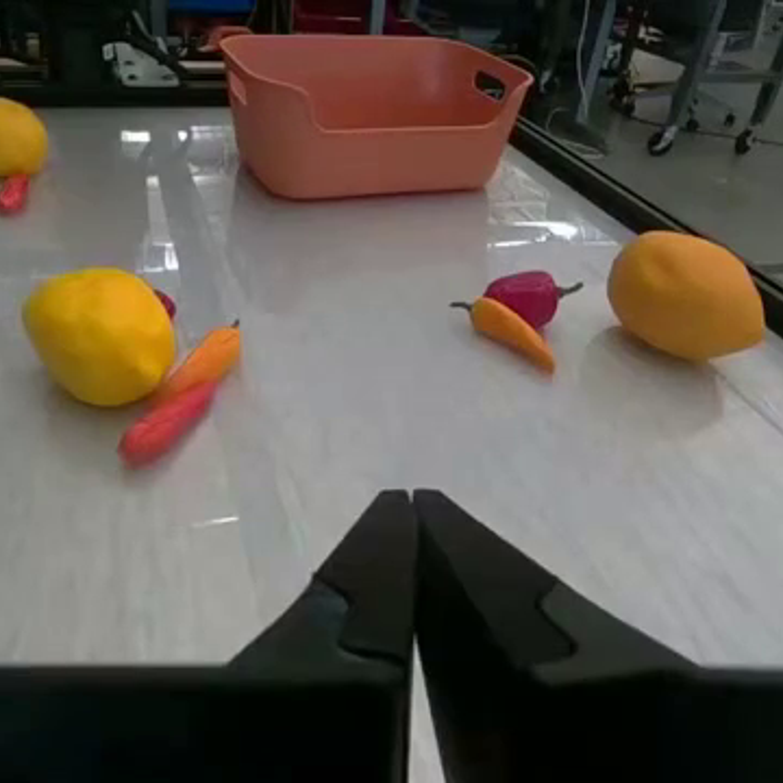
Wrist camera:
direct distance the small red chilli at (153, 436)–the yellow lemon at (98, 327) (mm) ... 47
width (the yellow lemon at (98, 327)) (mm) ... 50
